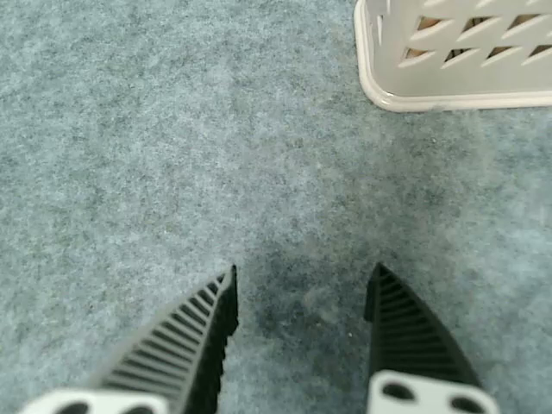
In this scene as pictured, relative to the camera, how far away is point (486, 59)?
14.9 centimetres

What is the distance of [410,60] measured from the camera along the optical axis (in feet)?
0.50

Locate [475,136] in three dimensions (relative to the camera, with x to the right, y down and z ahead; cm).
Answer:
(8.8, -3.1, 17.3)

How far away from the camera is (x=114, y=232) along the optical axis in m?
0.17

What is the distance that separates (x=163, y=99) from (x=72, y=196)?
61mm

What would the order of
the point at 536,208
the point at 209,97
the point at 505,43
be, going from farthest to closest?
the point at 209,97 → the point at 536,208 → the point at 505,43

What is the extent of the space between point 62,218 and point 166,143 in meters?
0.06

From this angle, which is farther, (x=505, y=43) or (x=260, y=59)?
(x=260, y=59)

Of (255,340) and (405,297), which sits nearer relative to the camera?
(405,297)

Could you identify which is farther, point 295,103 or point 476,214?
point 295,103

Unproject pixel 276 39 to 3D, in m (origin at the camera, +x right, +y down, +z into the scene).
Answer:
(0.000, -0.084, 0.196)

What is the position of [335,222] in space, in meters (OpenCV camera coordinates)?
(0.025, 0.007, 0.164)

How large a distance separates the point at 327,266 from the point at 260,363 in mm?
45

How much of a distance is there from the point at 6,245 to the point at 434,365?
6.91 inches

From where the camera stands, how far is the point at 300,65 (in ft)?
0.62

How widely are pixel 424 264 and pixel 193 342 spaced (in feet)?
0.34

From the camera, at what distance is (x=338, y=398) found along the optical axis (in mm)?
143

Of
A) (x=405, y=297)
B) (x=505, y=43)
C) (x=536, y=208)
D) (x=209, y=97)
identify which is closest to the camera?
(x=405, y=297)

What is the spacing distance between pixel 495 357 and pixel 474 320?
1.4cm

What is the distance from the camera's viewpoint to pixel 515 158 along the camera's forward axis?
169 mm

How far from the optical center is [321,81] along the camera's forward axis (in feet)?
0.61

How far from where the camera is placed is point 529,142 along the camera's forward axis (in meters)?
0.17

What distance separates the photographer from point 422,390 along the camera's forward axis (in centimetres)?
7.1
